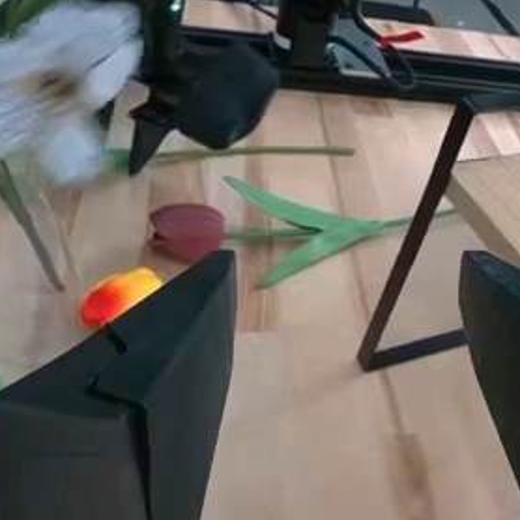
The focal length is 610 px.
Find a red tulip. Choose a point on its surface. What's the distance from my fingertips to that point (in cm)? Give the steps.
Where the fingertips would meet: at (365, 283), depth: about 10.9 cm
Red tulip: at (189, 223), depth: about 37.8 cm
Forward = object depth - fingertip depth = 37.8 - 10.9 = 26.9 cm
Right of the fingertips: about -8.3 cm
Down from the fingertips: about 0.9 cm
Straight-line distance = sqrt(forward^2 + right^2 + down^2) = sqrt(26.9^2 + (-8.3)^2 + 0.9^2) = 28.2 cm
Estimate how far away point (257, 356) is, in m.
0.342
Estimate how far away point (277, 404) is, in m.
0.321
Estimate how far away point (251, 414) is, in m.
0.314
